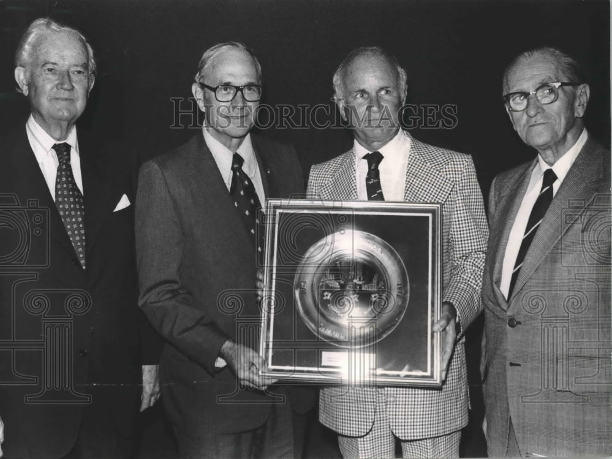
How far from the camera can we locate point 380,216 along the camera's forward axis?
2.03 m

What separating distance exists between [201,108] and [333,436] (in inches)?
56.2

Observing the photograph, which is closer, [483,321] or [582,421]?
[582,421]

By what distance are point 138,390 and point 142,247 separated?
0.57 meters

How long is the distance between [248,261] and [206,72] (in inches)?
29.5

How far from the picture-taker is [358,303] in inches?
80.4

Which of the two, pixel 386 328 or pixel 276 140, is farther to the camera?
pixel 276 140

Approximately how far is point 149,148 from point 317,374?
3.64 feet

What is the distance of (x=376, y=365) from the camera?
196 centimetres

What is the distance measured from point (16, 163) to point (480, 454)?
2187 mm

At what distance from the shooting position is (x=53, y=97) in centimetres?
218

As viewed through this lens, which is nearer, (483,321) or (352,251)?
(352,251)

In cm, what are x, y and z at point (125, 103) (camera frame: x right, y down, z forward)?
(-73, -51, 235)

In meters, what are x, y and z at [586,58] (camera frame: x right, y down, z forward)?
(1.13, -0.69, 2.35)

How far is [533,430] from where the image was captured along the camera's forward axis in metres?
2.06

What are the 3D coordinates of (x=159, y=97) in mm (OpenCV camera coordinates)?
(-597, -537, 2368)

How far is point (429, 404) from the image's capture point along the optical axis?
1.99 meters

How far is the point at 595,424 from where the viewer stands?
2.07m

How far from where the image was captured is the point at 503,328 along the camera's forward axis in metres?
2.08

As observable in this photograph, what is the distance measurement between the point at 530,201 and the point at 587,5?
37.0 inches

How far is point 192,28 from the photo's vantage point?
2358mm
